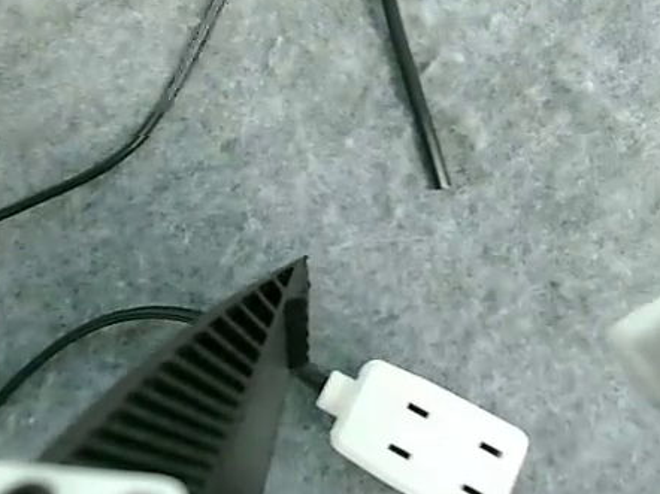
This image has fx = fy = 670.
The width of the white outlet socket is 0.029 metres.
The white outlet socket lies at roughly 0.180 metres from the camera.
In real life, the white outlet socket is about 0.056 metres long.
